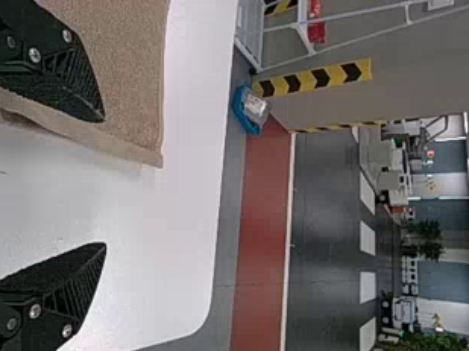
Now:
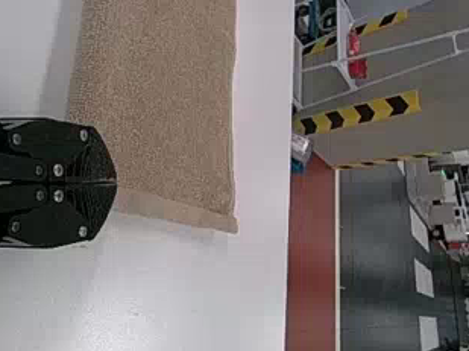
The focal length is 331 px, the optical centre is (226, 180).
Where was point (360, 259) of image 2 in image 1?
[310, 220]
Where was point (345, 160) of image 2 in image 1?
[301, 124]
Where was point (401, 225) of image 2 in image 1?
[351, 190]
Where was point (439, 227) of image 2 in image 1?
[385, 192]
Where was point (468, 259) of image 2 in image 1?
[407, 221]
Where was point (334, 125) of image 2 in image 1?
[291, 89]
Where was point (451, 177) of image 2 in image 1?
[399, 145]
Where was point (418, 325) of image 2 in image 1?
[359, 280]
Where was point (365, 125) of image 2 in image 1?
[320, 90]
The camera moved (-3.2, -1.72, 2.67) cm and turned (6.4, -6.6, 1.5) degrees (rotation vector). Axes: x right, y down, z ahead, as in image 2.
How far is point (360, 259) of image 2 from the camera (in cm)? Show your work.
Match in image 1: (310, 220)
Lens distortion: small
Without the rotation = (310, 220) rotated by (-6.4, 6.6, -1.5) degrees = (356, 258)
Shift in x = 356 − 360 = -4 px, too small to triangulate
Depth ≈ 332.7 cm
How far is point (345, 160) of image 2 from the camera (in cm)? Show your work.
Match in image 1: (301, 124)
Lens distortion: small
Without the rotation = (301, 124) rotated by (-6.4, 6.6, -1.5) degrees = (340, 158)
Shift in x = 340 − 345 = -5 px, too small to triangulate
Depth ≈ 270.2 cm
